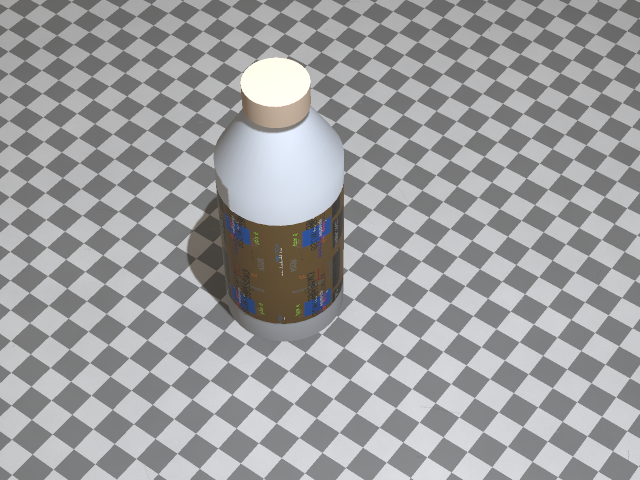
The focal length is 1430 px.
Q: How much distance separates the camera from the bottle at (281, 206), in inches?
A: 24.9
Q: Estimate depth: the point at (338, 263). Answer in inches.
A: 27.2
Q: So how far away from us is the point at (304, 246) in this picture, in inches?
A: 25.8
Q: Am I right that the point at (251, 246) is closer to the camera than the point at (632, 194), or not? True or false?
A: True.
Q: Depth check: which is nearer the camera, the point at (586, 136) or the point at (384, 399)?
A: point at (384, 399)
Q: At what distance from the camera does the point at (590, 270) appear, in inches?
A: 29.0
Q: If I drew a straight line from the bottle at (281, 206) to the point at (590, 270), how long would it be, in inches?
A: 7.5
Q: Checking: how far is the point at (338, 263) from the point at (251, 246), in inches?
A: 2.1
